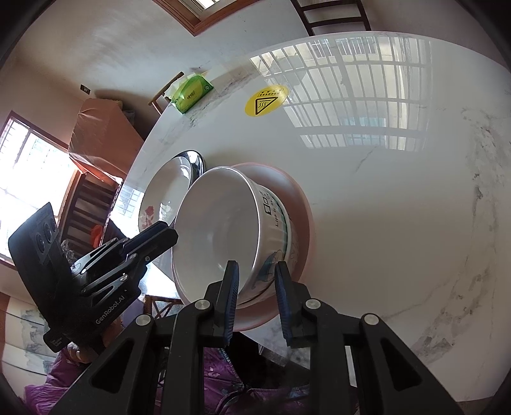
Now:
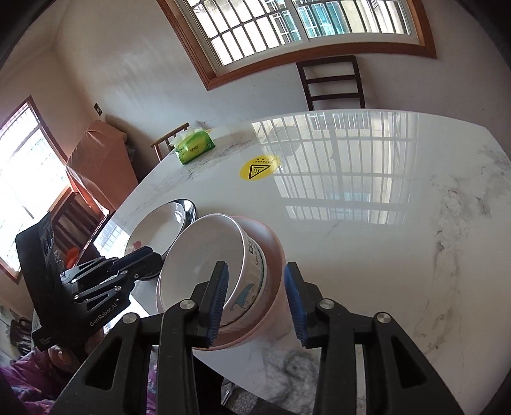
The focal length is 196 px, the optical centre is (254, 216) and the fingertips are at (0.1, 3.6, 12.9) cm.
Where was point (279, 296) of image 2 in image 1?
[312, 249]
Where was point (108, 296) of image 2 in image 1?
[113, 288]
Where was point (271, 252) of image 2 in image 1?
[292, 201]
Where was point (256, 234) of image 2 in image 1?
[272, 182]
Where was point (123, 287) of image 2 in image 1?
[130, 275]
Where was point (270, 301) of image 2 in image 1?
[301, 260]
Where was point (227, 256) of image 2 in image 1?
[241, 217]
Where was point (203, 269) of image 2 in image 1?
[216, 235]
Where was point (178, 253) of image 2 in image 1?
[188, 220]
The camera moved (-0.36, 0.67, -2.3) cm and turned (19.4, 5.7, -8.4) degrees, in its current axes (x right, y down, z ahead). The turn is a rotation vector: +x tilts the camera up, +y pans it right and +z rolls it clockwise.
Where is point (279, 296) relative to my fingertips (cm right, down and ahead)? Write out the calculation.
Match in image 1: (312, 249)
Lens distortion: too large to triangulate
Depth ≈ 15.4 cm
Right of the camera ≈ 2.1 cm
Down from the camera ≈ 6.7 cm
From the fingertips = (right, down, depth) - fingertips = (2.1, 6.7, 15.4) - (0.1, 3.6, 12.9) = (2.0, 3.1, 2.5) cm
Would the fingertips close on that exact spot? no
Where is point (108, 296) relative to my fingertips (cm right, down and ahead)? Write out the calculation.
Match in image 1: (113, 288)
Lens distortion: too large to triangulate
Depth ≈ 12.2 cm
Right of the camera ≈ -12.5 cm
Down from the camera ≈ 6.8 cm
From the fingertips = (right, down, depth) - fingertips = (-12.5, 6.8, 12.2) - (0.1, 3.6, 12.9) = (-12.6, 3.2, -0.7) cm
Would the fingertips close on that exact spot? no
